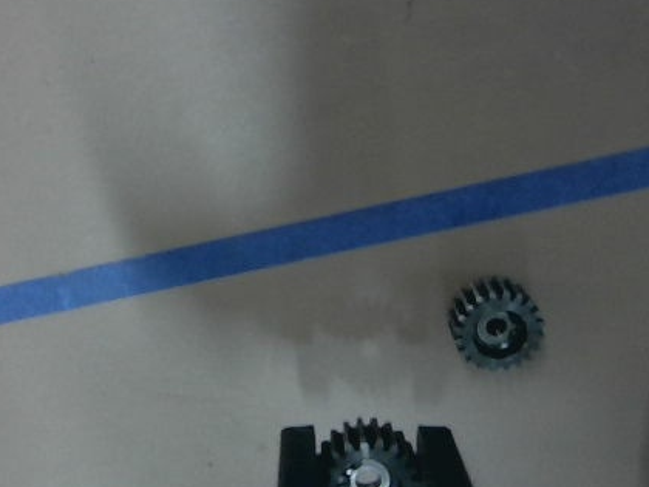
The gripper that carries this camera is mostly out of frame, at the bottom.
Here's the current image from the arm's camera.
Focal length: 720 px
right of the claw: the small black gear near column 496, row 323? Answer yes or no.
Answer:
yes
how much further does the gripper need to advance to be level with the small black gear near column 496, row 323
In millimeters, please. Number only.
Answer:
21
